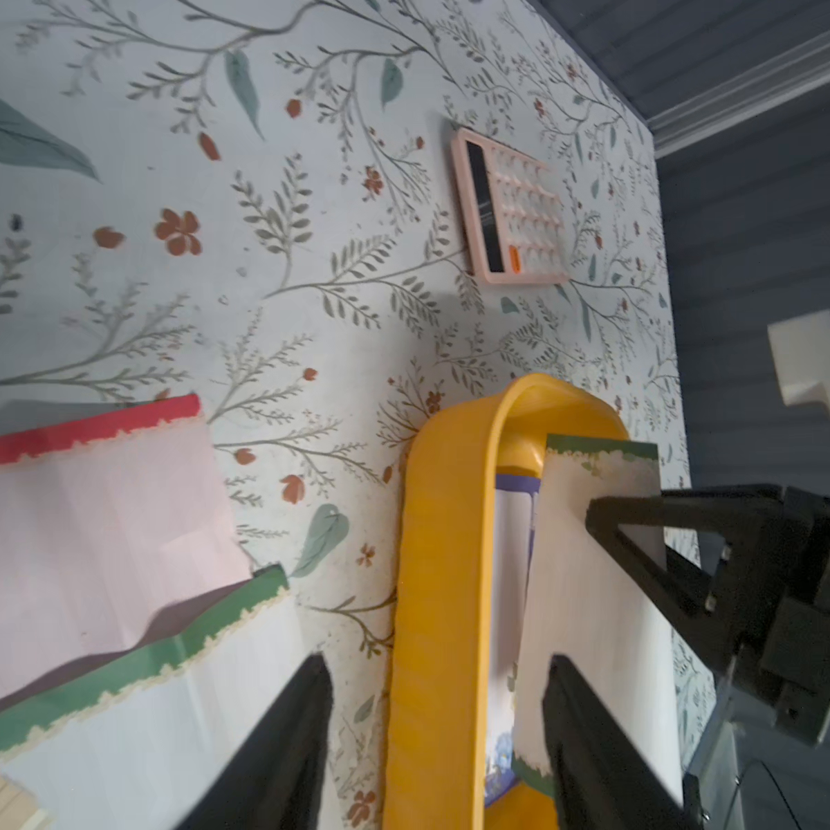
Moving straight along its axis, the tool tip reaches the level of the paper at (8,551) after 0.03 m.
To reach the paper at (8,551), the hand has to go left.
